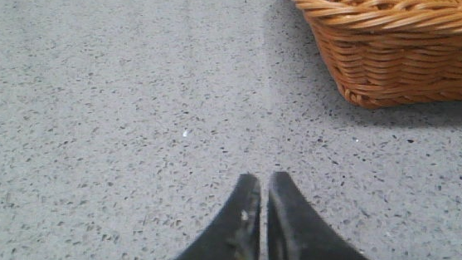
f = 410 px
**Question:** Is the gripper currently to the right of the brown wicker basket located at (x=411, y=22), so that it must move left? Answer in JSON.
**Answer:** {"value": false}

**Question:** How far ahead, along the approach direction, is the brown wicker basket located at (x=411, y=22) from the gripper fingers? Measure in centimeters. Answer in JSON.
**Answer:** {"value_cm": 7.0}

